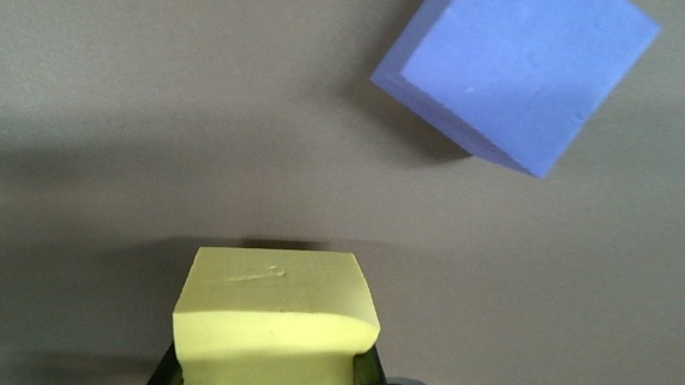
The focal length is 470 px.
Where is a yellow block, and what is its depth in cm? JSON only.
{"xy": [272, 323], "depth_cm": 13.4}
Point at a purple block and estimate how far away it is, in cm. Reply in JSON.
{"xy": [521, 41], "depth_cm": 14.4}
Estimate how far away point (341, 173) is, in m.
0.210
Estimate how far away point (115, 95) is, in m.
0.203
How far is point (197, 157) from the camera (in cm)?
20.8
